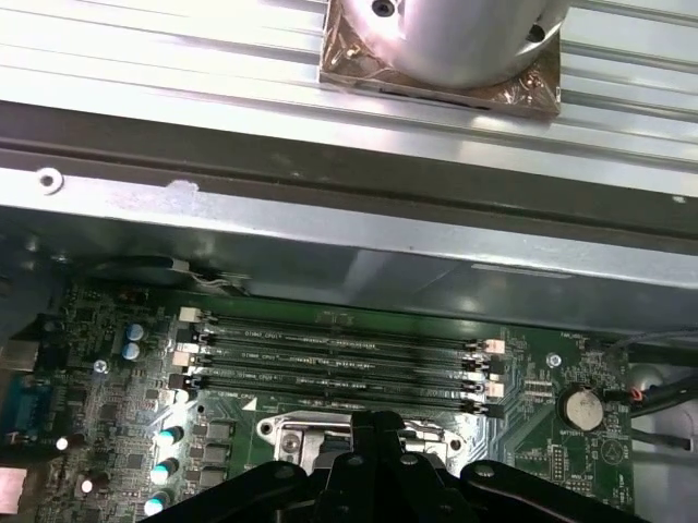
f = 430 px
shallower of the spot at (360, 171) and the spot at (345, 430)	the spot at (360, 171)
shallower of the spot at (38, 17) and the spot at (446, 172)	the spot at (446, 172)
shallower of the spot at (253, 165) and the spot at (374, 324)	the spot at (253, 165)
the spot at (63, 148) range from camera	75 mm
